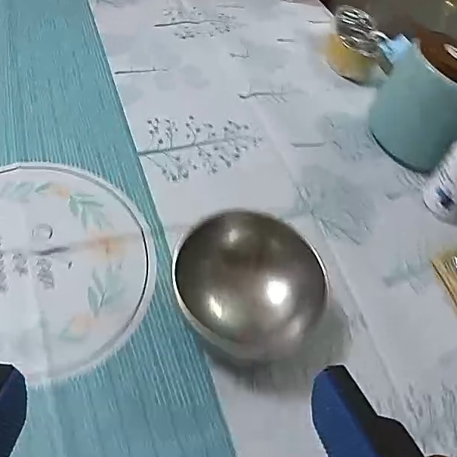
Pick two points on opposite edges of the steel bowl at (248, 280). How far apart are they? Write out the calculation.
Actual size ≈ 10.8 cm
Edges: (192, 228), (304, 339)
Size in the image = √((304 - 192)² + (339 - 228)²) = 158 px
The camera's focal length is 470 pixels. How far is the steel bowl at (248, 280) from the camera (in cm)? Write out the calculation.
Distance from the camera = focal length · actual size / size in the image = 470 · 10.8 / 158 = 32.1 cm
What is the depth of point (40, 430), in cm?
28.8
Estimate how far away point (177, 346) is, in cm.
33.3
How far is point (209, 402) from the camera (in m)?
0.313
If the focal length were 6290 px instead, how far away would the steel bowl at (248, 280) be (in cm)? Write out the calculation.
Distance from the camera = focal length · actual size / size in the image = 6290 · 10.8 / 158 = 429.9 cm
